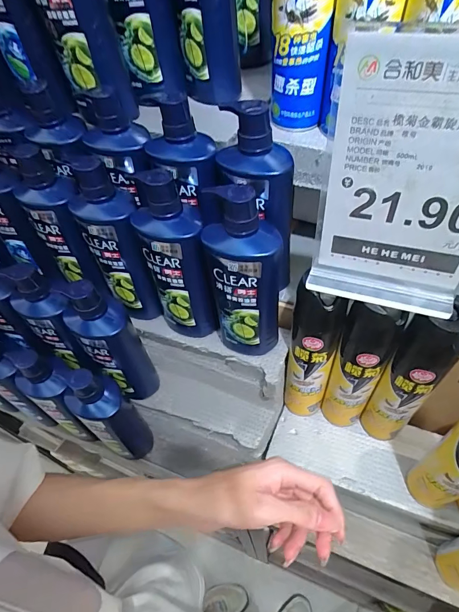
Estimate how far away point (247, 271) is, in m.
0.403
